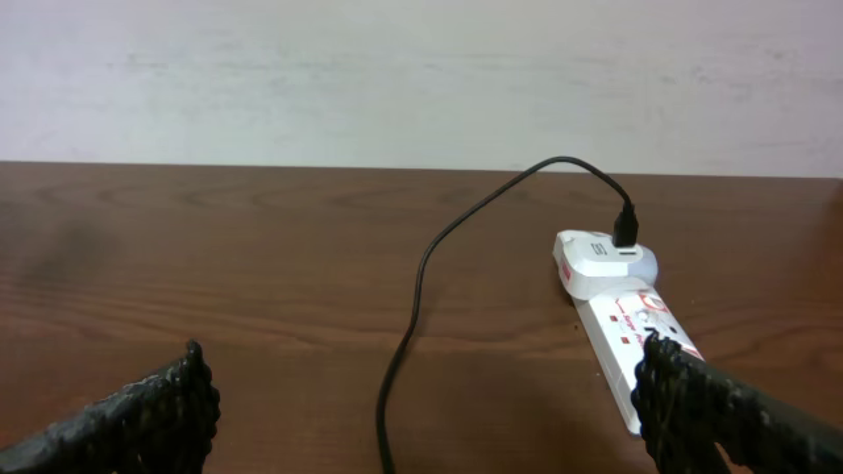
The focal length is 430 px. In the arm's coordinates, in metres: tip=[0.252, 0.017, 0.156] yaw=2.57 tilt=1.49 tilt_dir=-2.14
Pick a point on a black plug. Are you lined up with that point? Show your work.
Black plug: at (626, 237)
Where the gripper would land if it went straight down: below the picture
Offset right in the picture ≈ 0.161 m
Offset up in the picture ≈ 0.226 m
Picture right, in the arm's axes = (cos(yaw), sin(yaw)) = (cos(2.57), sin(2.57)) = (-0.841, 0.541)
Picture up, in the arm's axes = (-sin(yaw), cos(yaw)) = (-0.541, -0.841)
Move = offset right * picture right + offset up * picture up = 0.161 * (-0.841, 0.541) + 0.226 * (-0.541, -0.841) = (-0.258, -0.103) m
New position = tip + move = (0.252, 0.017) + (-0.258, -0.103) = (-0.006, -0.086) m
Length of the move = sqrt((-0.258)^2 + (-0.103)^2) = 0.278 m
Lined up (within 0.02 m)? 0.278 >= 0.02, so no
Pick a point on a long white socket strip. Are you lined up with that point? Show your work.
Long white socket strip: at (632, 328)
Where the gripper would land if it went straight down: below the picture
Offset right in the picture ≈ 0.146 m
Offset up in the picture ≈ 0.161 m
Picture right, in the arm's axes = (cos(yaw), sin(yaw)) = (cos(2.57), sin(2.57)) = (-0.841, 0.541)
Picture up, in the arm's axes = (-sin(yaw), cos(yaw)) = (-0.541, -0.841)
Move = offset right * picture right + offset up * picture up = 0.146 * (-0.841, 0.541) + 0.161 * (-0.541, -0.841) = (-0.210, -0.056) m
New position = tip + move = (0.252, 0.017) + (-0.210, -0.056) = (0.042, -0.039) m
Length of the move = sqrt((-0.210)^2 + (-0.056)^2) = 0.217 m
Lined up (within 0.02 m)? 0.217 >= 0.02, so no
